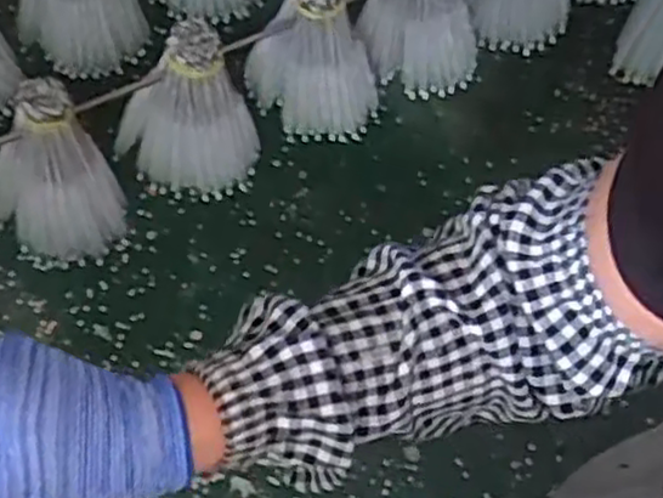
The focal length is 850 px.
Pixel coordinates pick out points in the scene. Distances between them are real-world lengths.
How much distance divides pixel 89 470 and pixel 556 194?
252mm

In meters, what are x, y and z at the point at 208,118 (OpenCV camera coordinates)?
(-0.078, -0.082, 0.532)

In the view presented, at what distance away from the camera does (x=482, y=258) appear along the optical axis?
16.76 inches

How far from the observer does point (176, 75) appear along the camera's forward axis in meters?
0.503

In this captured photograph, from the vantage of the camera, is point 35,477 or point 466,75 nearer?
point 35,477

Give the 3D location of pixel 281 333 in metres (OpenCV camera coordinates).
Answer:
(-0.024, 0.039, 0.395)

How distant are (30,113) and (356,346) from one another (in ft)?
0.723

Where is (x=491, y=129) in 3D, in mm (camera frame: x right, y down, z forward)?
(183, -138, 991)

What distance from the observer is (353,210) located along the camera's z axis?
912 mm

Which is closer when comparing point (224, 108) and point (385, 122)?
point (224, 108)

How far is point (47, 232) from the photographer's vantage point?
0.505 meters

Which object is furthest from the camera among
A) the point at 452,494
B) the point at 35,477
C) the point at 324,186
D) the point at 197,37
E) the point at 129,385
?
the point at 324,186

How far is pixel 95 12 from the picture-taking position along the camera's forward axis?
589 millimetres

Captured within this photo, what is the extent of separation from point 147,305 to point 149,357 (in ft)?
0.186

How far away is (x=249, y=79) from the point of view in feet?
2.014

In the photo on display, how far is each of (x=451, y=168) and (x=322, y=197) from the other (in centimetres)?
15.7

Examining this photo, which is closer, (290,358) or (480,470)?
(290,358)

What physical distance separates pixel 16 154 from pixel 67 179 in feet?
0.114

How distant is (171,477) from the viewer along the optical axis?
364mm

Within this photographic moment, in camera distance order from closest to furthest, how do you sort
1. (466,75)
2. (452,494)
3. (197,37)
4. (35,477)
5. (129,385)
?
(35,477) < (129,385) < (197,37) < (466,75) < (452,494)

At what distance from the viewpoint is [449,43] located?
0.629 metres

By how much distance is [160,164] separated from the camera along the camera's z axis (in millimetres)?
551
